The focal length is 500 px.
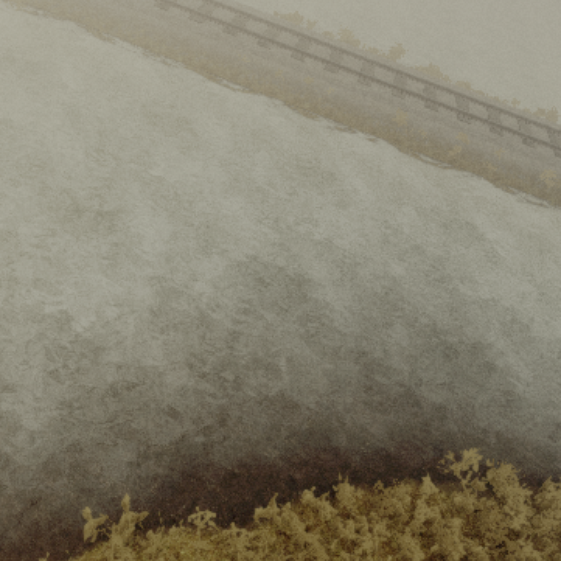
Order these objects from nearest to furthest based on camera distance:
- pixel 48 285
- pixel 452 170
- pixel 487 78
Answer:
pixel 48 285 < pixel 452 170 < pixel 487 78

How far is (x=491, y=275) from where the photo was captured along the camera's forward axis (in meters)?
15.1

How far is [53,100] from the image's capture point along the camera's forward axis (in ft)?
49.7

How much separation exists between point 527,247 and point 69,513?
1509 centimetres

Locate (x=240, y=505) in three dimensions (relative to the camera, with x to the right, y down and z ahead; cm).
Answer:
(-71, 395, 915)

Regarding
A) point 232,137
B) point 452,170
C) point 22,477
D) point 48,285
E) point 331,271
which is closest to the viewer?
point 22,477

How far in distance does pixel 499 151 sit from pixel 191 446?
1559cm

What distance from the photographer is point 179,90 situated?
1718cm

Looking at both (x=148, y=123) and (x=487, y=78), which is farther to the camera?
(x=487, y=78)

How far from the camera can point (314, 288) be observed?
12930 mm

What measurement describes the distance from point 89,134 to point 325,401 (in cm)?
1028

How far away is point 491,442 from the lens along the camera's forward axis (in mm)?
11360

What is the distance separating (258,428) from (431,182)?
1138cm

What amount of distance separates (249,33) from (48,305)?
13836mm

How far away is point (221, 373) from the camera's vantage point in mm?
10730

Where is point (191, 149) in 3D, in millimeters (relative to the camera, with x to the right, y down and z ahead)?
(-2766, -4115, 15277)

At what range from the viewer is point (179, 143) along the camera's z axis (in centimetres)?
1531

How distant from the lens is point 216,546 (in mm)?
8659

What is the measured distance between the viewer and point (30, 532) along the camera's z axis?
8.14 meters

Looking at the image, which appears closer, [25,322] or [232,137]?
[25,322]

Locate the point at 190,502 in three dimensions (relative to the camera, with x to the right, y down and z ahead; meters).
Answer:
(-1.56, 3.82, 8.98)

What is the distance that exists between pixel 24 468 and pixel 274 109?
13849mm

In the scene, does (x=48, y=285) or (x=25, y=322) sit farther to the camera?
(x=48, y=285)
